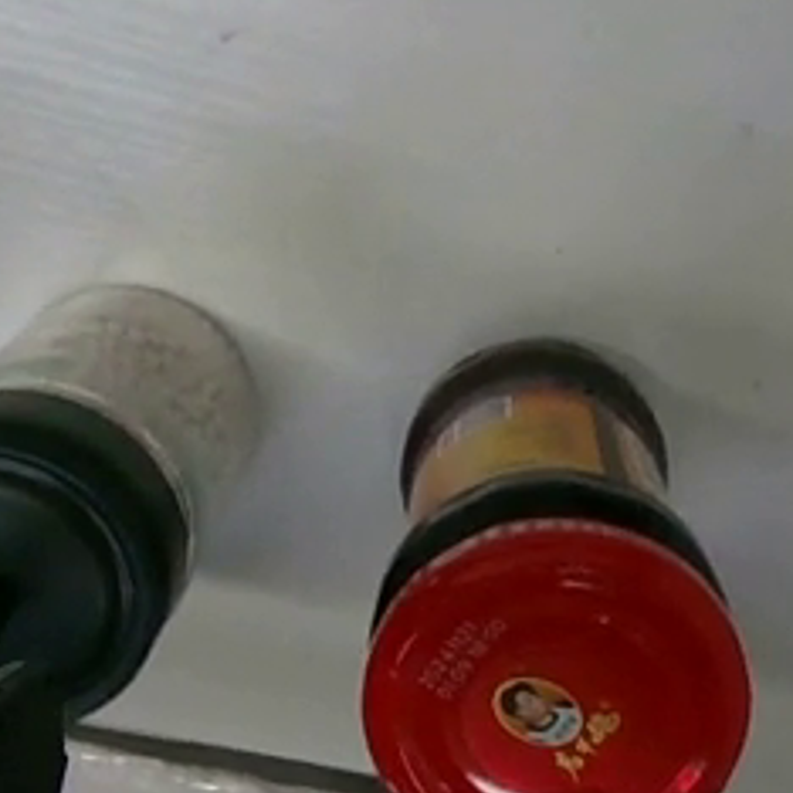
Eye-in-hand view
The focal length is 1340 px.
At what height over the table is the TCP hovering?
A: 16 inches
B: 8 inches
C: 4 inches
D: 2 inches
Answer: B
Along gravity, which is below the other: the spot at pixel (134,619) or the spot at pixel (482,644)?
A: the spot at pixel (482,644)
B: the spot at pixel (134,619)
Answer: B
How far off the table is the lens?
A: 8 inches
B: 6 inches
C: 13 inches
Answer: C
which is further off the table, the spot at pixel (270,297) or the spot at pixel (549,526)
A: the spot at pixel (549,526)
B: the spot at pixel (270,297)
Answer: A
